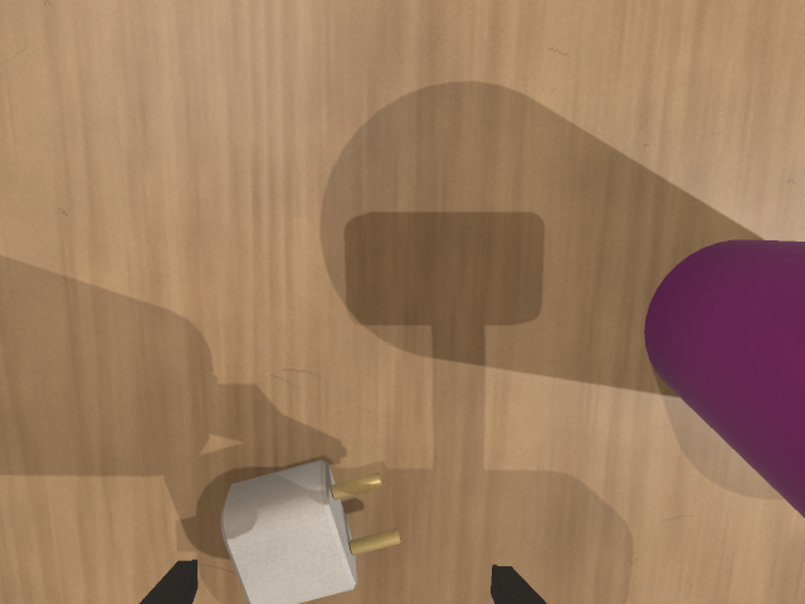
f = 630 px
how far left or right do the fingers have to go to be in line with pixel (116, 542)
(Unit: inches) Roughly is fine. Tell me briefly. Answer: Should be 3 in to the left.
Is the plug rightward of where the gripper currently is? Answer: no
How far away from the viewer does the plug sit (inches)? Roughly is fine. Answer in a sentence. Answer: It's roughly 7 in from the lens.
